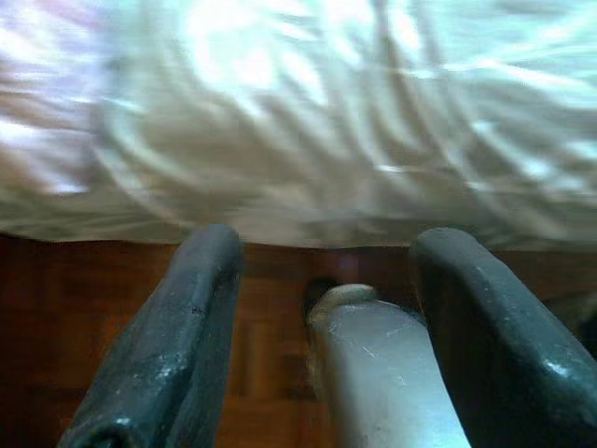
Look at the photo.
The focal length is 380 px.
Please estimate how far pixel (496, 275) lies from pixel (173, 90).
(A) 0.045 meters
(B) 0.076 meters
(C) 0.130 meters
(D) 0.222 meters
D
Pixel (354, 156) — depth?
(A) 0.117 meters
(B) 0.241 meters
B
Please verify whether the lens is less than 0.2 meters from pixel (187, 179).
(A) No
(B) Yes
A
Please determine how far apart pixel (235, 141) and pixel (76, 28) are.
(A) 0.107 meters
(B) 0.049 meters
A
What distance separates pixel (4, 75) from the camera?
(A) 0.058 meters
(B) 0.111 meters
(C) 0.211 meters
C
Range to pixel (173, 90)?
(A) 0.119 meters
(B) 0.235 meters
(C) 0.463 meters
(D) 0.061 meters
B
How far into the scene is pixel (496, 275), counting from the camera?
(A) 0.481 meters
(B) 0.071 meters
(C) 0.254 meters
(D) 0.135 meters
B
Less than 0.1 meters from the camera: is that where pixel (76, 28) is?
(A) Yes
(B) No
B
